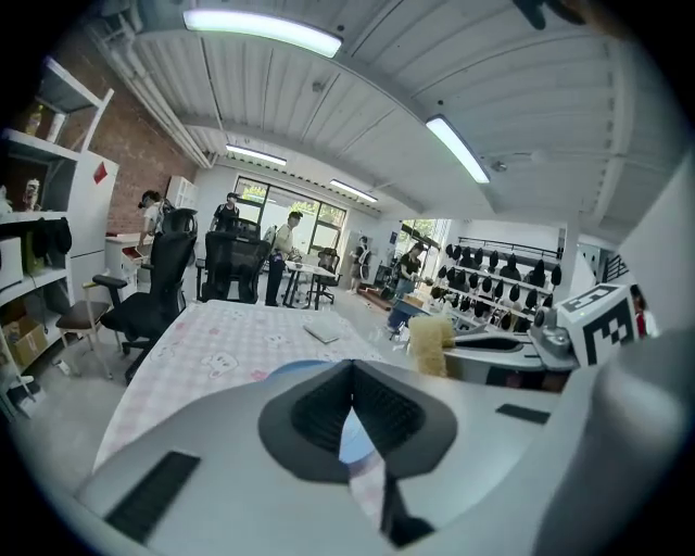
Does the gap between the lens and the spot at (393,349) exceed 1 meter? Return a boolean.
true
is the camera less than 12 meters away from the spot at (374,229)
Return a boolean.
true
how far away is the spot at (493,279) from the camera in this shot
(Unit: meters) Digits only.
1.96
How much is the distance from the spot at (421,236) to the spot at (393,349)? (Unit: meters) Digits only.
4.04
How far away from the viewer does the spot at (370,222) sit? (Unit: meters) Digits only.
4.97
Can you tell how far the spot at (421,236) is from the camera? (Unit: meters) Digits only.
4.94
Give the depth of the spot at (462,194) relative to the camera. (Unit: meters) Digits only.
2.52
